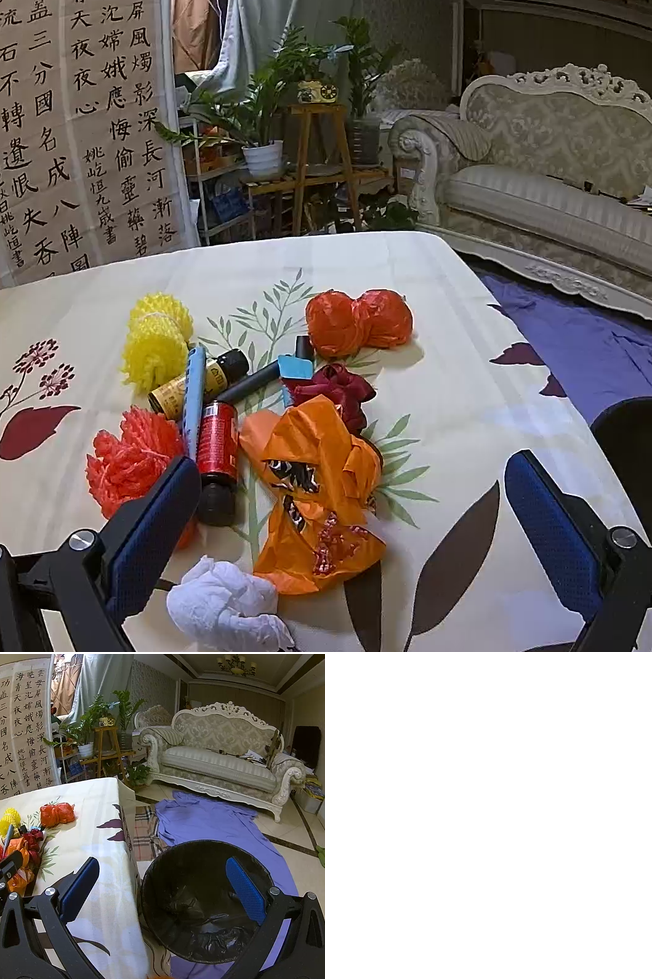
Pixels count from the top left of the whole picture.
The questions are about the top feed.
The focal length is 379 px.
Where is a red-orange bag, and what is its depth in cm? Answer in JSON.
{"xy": [359, 322], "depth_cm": 25.9}
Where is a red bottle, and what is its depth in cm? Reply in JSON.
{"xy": [217, 452], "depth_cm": 18.3}
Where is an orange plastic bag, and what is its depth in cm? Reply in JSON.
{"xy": [320, 488], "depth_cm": 14.4}
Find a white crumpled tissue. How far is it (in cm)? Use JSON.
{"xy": [227, 608], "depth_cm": 11.0}
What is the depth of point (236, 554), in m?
0.16
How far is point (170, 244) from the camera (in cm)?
111.6
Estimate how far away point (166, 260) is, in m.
0.42
